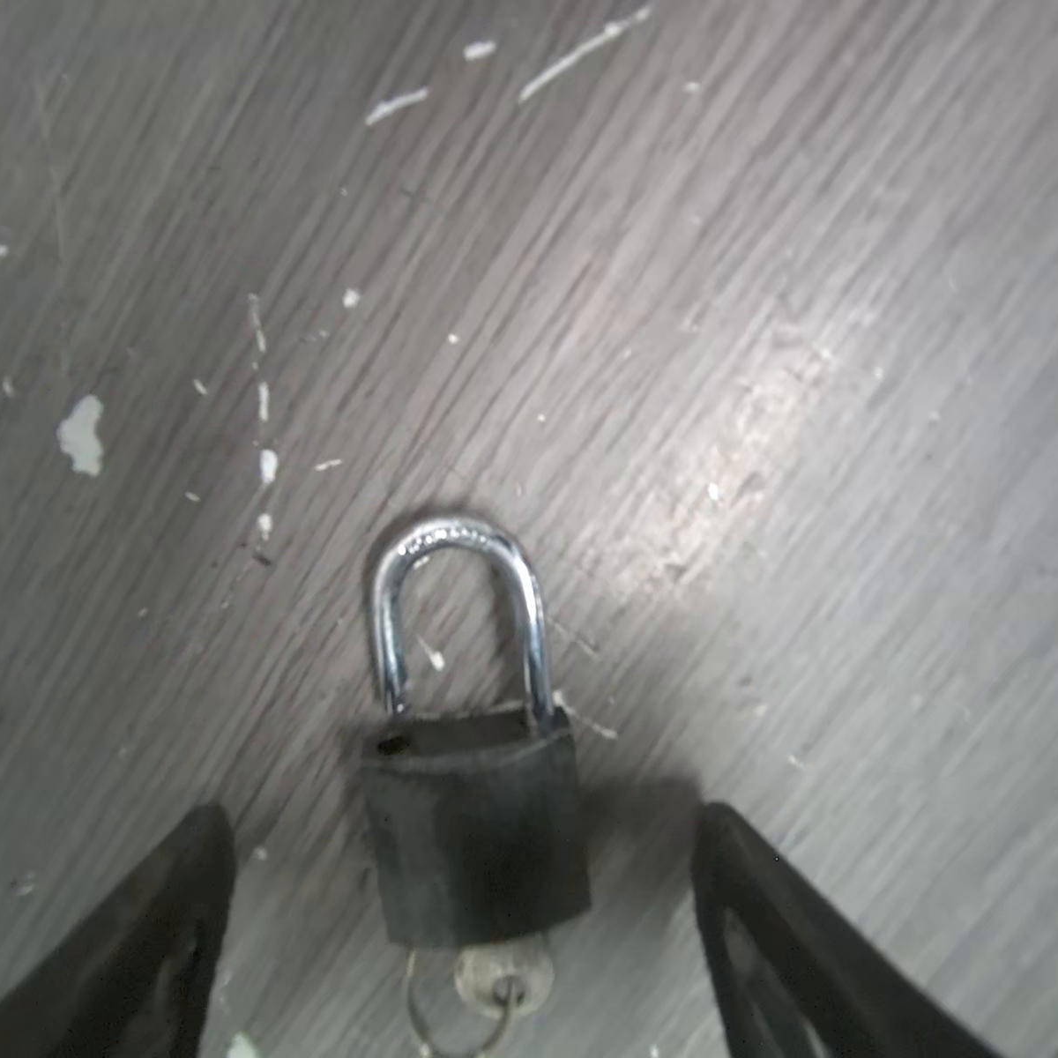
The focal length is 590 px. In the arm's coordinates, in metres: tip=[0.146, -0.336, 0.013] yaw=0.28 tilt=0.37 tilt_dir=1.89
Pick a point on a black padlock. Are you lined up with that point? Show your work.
Black padlock: at (472, 847)
Where the gripper would land: (451, 847)
Offset right in the image ≈ 0.003 m
Offset up in the image ≈ 0.005 m
Image right, in the arm's axes = (cos(yaw), sin(yaw)) = (cos(0.28), sin(0.28)) = (0.961, 0.276)
Image up, in the arm's axes = (-sin(yaw), cos(yaw)) = (-0.276, 0.961)
Move = offset right × image right + offset up × image up = 0.003 × (0.961, 0.276) + 0.005 × (-0.276, 0.961) = (0.002, 0.006) m
New position = tip + move = (0.146, -0.336) + (0.002, 0.006) = (0.148, -0.330) m
Length of the move = √(0.002² + 0.006²) = 0.006 m
Lined up (within 0.02 m)? 0.006 < 0.02, so yes
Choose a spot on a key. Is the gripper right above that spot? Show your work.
Key: at (502, 975)
Where the gripper would land: (451, 847)
Offset right in the image ≈ 0.008 m
Offset up in the image ≈ -0.025 m
Image right, in the arm's axes = (cos(yaw), sin(yaw)) = (cos(0.28), sin(0.28)) = (0.961, 0.276)
Image up, in the arm's axes = (-sin(yaw), cos(yaw)) = (-0.276, 0.961)
Move = offset right × image right + offset up × image up = 0.008 × (0.961, 0.276) + (-0.025) × (-0.276, 0.961) = (0.015, -0.022) m
New position = tip + move = (0.146, -0.336) + (0.015, -0.022) = (0.161, -0.358) m
Length of the move = √(0.015² + (-0.022)²) = 0.027 m
Lined up (within 0.02 m)? 0.027 ≥ 0.02, so no
